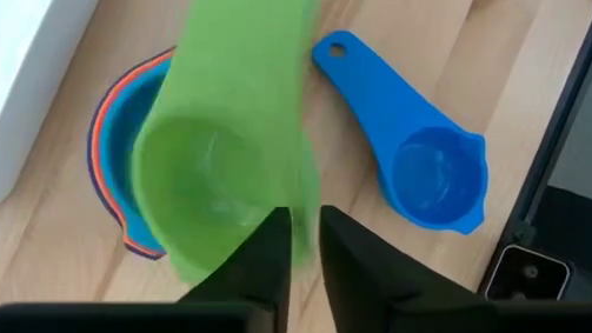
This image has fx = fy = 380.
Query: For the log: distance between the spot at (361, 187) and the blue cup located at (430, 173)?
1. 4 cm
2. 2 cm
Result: 1
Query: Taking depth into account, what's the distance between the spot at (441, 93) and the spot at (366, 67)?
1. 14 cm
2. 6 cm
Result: 2
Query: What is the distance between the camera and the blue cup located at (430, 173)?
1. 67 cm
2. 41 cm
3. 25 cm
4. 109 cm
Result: 3
